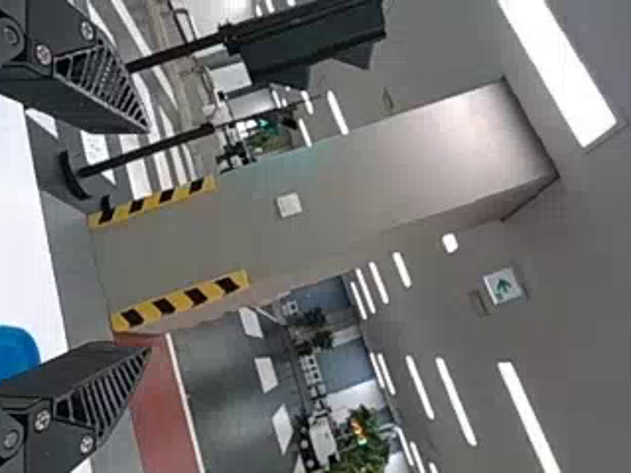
Q: Can you tell how far the point at column 590, row 330 is from the camera, in m? Return JSON.
A: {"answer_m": 2.73}
Q: Can you tell how far the point at column 261, row 247 is from the camera, in m? Return JSON.
A: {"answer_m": 2.44}
Q: Can you tell how far the point at column 192, row 202 is from the camera, in m? Return JSON.
A: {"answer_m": 2.53}
Q: Can you tell how far the point at column 85, row 184 is from the camera, in m? Return JSON.
A: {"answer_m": 2.64}
Q: Can you tell how far the point at column 574, row 377 is from the camera, in m? Return JSON.
A: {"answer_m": 3.10}
Q: Can you tell how far the point at column 133, row 284 is from the camera, in m? Return JSON.
A: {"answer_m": 2.40}
